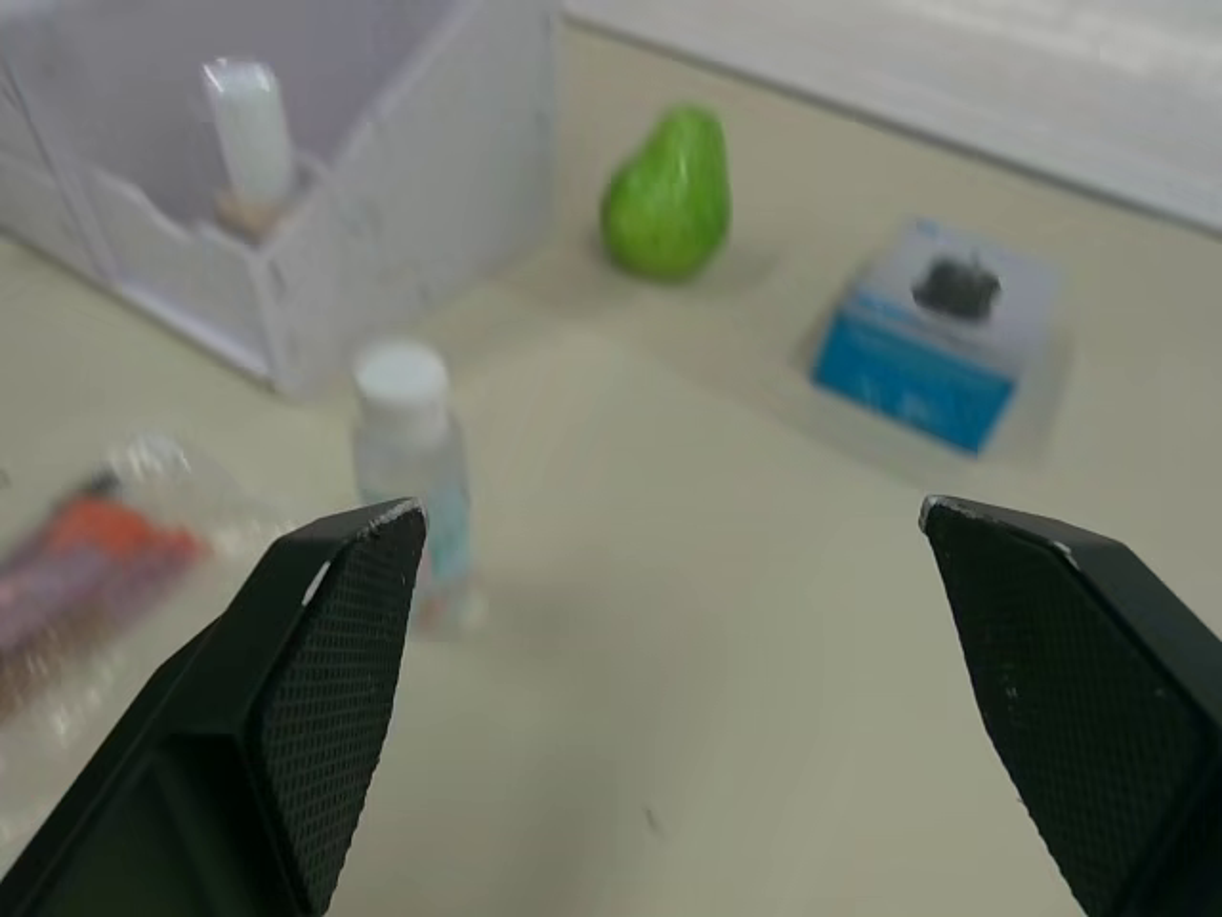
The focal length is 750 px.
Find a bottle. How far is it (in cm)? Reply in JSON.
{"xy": [409, 453], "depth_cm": 18.7}
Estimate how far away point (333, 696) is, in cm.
7.0
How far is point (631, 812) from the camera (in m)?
0.215
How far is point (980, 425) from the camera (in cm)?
32.1
